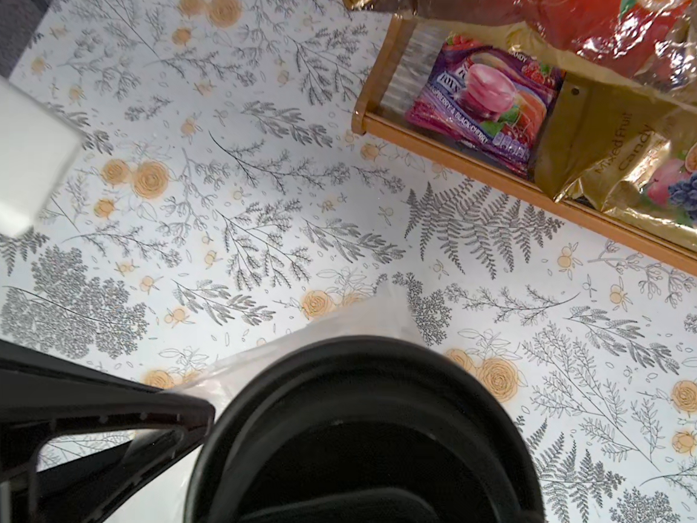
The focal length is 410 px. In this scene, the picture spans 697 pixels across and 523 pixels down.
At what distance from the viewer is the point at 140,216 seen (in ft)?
1.455

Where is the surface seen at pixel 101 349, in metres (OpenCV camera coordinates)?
(-0.248, 0.084, 0.411)

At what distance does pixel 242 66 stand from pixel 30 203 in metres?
0.426

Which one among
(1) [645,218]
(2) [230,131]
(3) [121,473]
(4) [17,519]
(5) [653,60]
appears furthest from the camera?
(2) [230,131]

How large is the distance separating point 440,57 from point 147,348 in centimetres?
40.2

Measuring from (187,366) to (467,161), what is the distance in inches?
13.07

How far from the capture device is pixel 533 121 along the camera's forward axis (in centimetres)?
40.3

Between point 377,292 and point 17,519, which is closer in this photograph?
point 17,519

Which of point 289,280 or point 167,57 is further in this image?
point 167,57

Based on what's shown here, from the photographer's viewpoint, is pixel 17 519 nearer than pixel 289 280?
Yes

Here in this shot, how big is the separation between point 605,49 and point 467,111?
0.169 m

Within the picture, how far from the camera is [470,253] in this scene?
40.7 centimetres

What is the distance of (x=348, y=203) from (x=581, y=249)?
0.778ft

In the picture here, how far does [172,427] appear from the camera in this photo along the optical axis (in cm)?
15.8

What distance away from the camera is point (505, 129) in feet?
1.321

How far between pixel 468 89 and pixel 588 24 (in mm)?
173

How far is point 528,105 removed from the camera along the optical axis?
15.80 inches

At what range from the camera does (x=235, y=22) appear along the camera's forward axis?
19.46 inches

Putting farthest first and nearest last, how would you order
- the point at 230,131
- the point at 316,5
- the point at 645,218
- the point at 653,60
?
the point at 316,5 → the point at 230,131 → the point at 645,218 → the point at 653,60

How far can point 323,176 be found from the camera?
1.443 ft

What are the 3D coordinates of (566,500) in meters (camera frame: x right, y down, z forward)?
(0.198, 0.202, 0.343)

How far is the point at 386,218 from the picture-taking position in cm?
42.3

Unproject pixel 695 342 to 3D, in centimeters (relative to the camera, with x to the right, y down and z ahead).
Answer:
(33.0, 7.2, 36.9)
